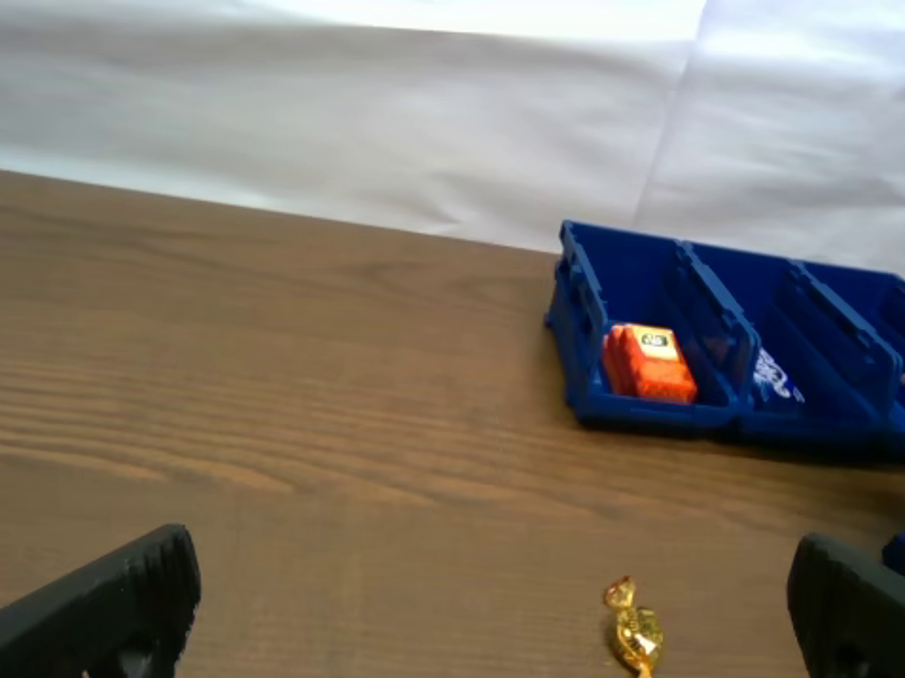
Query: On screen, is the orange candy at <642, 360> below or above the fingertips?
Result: above
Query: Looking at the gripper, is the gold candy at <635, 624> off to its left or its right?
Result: right
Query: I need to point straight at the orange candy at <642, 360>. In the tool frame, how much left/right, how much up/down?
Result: right: 8.5 centimeters, down: 11.2 centimeters
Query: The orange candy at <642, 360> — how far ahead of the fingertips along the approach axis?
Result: 28.2 centimeters
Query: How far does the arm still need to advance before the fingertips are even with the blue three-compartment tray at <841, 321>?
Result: 33.4 centimeters
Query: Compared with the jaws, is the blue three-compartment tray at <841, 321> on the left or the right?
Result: right
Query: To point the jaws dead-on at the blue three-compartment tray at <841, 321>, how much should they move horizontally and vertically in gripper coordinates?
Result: right: 23.1 centimeters, down: 10.3 centimeters
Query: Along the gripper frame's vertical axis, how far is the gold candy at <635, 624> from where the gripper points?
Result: down: 15.9 centimeters
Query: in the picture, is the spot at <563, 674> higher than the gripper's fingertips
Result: no
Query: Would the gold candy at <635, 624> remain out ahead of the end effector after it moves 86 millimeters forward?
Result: yes
